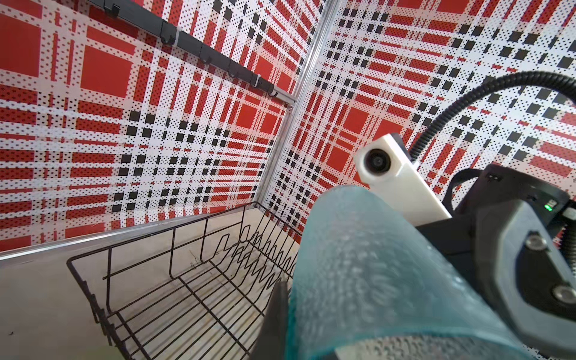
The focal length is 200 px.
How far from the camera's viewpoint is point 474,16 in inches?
21.13

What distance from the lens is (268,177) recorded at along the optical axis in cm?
90.3

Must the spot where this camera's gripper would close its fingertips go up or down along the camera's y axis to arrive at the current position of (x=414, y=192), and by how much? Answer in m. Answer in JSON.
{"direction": "up", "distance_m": 0.040}

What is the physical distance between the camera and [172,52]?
440mm

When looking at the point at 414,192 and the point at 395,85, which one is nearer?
the point at 414,192

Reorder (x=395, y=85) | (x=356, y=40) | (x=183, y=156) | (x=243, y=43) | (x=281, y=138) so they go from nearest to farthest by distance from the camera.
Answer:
(x=243, y=43) → (x=183, y=156) → (x=395, y=85) → (x=356, y=40) → (x=281, y=138)

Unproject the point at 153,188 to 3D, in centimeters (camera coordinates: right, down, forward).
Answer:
(-39.3, 2.7, 57.0)

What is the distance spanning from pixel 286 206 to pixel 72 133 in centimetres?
65.9

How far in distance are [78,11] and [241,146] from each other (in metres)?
0.46

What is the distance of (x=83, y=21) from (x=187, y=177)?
38.8 cm

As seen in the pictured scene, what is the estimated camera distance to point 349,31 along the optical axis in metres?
0.71

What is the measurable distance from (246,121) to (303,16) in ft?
1.21

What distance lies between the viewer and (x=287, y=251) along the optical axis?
2.307 ft

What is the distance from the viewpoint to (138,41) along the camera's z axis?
0.39 metres

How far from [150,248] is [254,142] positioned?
45.2 cm

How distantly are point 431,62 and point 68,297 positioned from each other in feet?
3.19

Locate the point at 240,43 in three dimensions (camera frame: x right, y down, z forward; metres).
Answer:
(-0.139, -0.338, 0.543)

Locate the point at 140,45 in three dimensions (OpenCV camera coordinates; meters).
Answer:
(-0.298, -0.243, 0.396)

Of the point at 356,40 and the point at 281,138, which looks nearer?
the point at 356,40

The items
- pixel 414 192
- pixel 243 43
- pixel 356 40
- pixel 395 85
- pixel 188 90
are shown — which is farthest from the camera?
pixel 356 40

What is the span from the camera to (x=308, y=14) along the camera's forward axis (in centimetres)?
67.8

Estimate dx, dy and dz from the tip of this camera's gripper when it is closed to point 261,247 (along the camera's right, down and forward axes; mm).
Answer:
(-100, 161, 566)

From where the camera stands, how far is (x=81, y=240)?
46.6 cm

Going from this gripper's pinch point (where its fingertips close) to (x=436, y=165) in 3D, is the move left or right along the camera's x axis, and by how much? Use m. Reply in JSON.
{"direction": "right", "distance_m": 0.421}

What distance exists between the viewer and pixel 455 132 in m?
0.57

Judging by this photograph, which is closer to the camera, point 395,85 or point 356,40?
point 395,85

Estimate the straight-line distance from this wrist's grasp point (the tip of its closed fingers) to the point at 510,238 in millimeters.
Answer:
105
